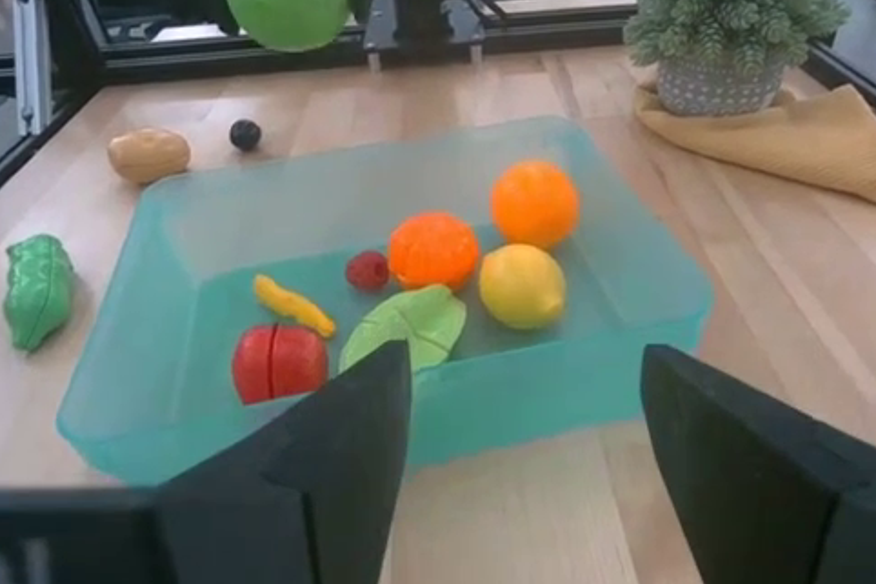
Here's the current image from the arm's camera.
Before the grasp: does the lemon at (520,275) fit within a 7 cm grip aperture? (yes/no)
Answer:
Yes
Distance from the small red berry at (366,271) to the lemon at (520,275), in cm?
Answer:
9.7 cm
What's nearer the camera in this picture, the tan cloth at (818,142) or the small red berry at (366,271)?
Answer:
The small red berry
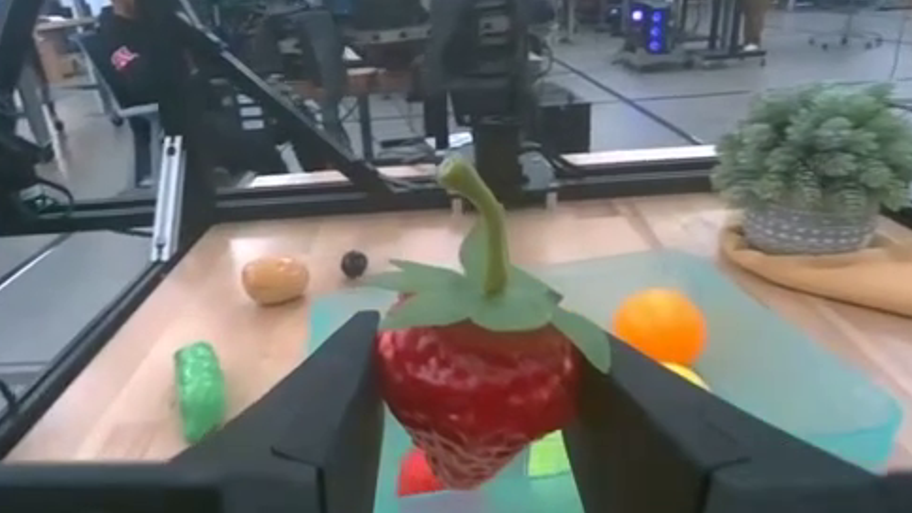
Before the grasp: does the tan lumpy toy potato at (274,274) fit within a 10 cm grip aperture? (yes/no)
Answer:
Yes
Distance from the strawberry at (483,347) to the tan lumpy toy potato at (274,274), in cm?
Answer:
45.4 cm
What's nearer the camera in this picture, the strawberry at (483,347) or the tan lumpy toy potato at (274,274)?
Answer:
The strawberry
